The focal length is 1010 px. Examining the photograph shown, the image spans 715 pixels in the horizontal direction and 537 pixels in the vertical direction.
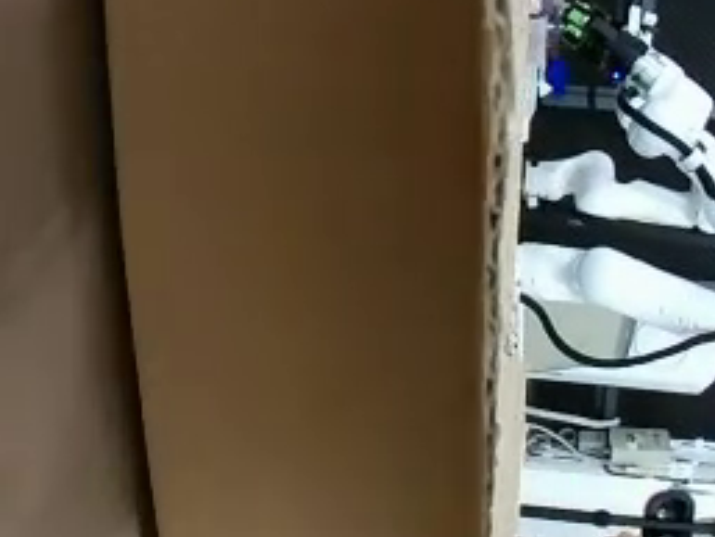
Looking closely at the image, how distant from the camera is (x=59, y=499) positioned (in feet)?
0.777

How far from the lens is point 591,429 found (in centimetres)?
490.5

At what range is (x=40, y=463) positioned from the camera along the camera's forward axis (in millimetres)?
227

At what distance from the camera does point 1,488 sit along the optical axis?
0.210 meters

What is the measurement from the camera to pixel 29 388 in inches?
8.69

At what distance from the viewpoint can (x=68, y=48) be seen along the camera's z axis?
0.746ft

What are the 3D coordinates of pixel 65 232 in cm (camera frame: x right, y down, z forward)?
(-7.0, -0.9, 23.5)

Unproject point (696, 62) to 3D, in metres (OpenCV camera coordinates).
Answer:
(1.556, -0.976, 4.438)

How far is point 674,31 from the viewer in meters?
4.415

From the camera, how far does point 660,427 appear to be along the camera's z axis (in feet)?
16.474

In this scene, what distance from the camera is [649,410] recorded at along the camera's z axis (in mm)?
4991
